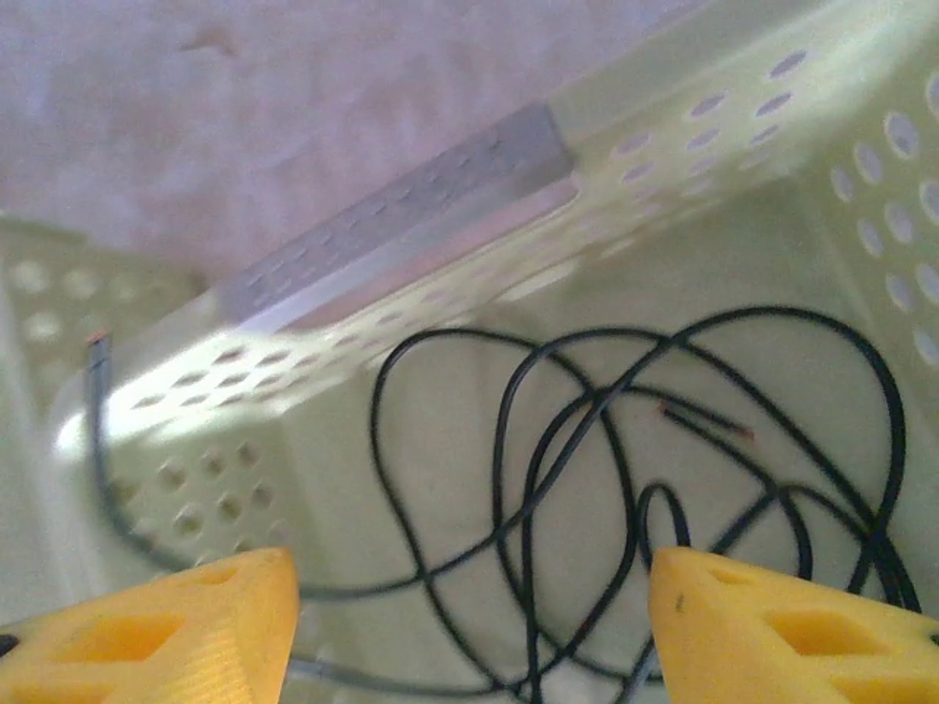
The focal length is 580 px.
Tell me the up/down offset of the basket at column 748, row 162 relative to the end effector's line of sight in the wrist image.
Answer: Target offset 5.4 cm up.
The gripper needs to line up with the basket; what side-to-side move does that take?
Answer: For the basket: 7.1 cm to the right.
